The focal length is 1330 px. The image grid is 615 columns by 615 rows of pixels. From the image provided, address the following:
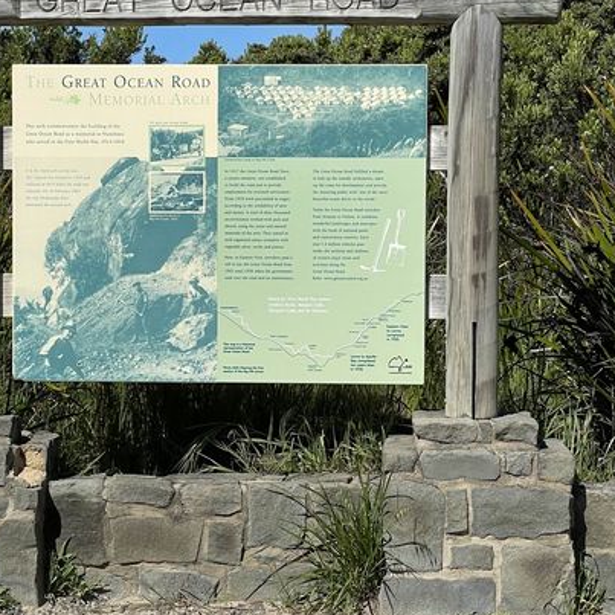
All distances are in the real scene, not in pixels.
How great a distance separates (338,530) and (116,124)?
1914mm

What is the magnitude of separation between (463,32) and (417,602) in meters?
2.29

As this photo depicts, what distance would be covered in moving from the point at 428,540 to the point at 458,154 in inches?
61.7

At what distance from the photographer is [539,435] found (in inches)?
226

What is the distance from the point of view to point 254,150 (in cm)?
555

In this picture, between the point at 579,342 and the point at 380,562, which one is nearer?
the point at 380,562

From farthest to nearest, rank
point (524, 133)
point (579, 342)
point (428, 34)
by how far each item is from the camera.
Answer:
point (428, 34) → point (524, 133) → point (579, 342)

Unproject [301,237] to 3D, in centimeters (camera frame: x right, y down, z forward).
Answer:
(-3, -29, 554)

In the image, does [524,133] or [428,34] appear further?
[428,34]

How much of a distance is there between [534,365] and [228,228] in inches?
87.3

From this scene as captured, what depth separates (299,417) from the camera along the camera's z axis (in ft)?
20.1

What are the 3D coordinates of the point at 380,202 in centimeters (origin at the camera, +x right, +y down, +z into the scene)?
(30, -44, 553)

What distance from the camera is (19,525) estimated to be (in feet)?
17.6

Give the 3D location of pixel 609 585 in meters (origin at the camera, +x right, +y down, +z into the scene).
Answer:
(1.23, 1.13, 5.39)

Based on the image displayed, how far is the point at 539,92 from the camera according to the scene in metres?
11.4

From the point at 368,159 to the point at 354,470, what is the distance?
1318 mm

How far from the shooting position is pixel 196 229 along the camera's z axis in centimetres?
559

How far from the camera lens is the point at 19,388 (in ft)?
21.2

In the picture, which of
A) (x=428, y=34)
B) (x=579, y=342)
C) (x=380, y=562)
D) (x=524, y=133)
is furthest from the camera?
(x=428, y=34)

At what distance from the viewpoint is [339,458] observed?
5846 mm

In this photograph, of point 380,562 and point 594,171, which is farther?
point 594,171

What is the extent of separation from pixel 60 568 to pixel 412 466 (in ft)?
5.04

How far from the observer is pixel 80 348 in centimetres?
567
